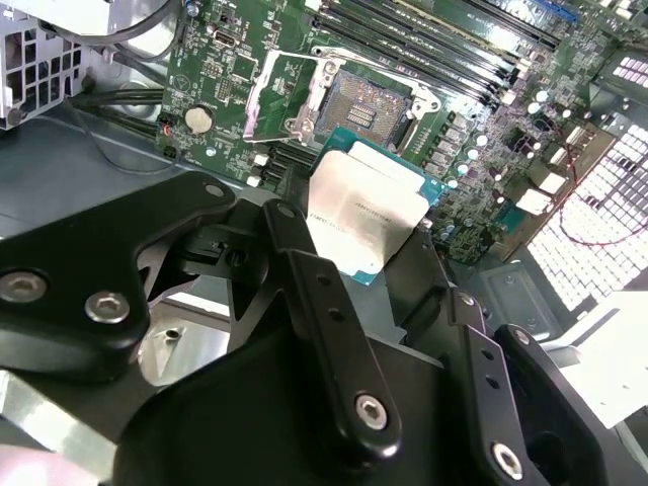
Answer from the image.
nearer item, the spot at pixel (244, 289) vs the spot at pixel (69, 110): the spot at pixel (244, 289)
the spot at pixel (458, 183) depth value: 33.4 cm
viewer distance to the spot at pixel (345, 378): 6.5 cm
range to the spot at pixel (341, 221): 14.6 cm
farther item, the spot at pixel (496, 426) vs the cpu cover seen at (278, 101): the cpu cover seen at (278, 101)
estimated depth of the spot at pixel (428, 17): 26.3 cm
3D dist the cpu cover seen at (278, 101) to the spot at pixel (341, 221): 18.6 cm
